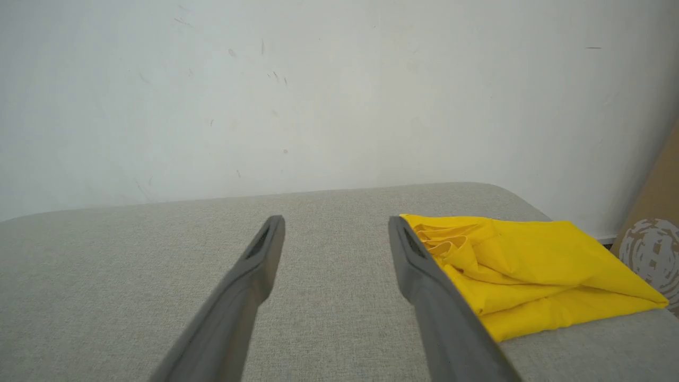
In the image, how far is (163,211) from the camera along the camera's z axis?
458 millimetres

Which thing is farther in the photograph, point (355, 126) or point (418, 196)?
point (355, 126)

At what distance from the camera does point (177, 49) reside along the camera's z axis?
0.518 meters

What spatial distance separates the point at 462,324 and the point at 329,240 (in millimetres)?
284

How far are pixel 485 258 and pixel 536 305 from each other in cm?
5.4

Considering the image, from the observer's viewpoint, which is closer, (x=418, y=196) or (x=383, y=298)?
(x=383, y=298)

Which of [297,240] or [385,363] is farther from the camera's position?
[297,240]

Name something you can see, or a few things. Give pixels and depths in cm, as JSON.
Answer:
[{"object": "garment", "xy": [530, 265], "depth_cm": 23.8}]

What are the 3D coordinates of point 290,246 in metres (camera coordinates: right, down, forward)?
(-0.060, 0.073, 0.331)

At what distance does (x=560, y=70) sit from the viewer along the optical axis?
532mm

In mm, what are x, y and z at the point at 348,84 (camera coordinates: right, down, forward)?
(22, -222, 549)

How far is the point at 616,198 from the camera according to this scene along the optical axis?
665mm

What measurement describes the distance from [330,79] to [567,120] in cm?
54.3

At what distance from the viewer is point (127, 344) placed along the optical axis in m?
0.225

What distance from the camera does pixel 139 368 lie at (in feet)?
0.680

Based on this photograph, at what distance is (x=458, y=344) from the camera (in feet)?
0.188

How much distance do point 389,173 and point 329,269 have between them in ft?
1.293

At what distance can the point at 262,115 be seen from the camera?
0.578m
